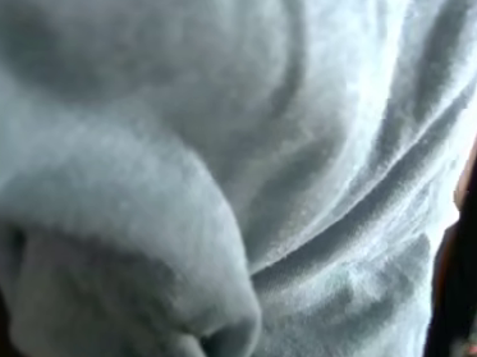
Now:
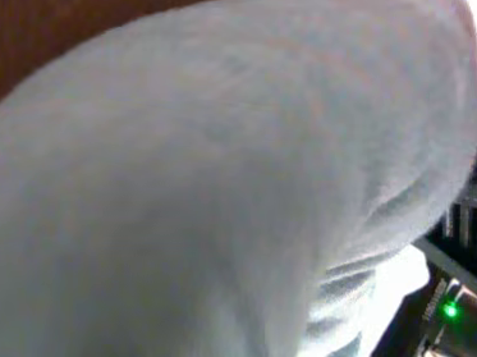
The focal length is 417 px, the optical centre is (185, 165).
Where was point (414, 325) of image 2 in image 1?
[475, 252]
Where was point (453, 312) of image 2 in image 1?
out of view
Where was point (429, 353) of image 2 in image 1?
out of view
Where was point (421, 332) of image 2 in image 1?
out of view
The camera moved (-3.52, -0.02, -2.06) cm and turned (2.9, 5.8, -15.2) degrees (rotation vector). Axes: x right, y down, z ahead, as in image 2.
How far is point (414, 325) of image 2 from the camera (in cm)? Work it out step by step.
Same point in image 1: (475, 252)
Lens distortion: small
With the camera's turn undone = (475, 252) rotated by (-2.9, -5.8, 15.2) degrees = (387, 333)
Parallax in x = 387 − 414 = -27 px
Pixels from centre = 387 − 185 = 202 px
Depth = (focal length × move right − pixels from centre × move ahead) ÷ parallax = (417 × (-3.52) − 202 × (-2.06)) ÷ (-27) = (-1467.84 − (-416.12)) ÷ (-27) = -1051.72 ÷ (-27) = 39.0 cm
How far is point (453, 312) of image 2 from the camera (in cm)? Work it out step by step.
Same point in image 1: out of view, so can't triangulate
Estimated depth ≈ 40.3 cm
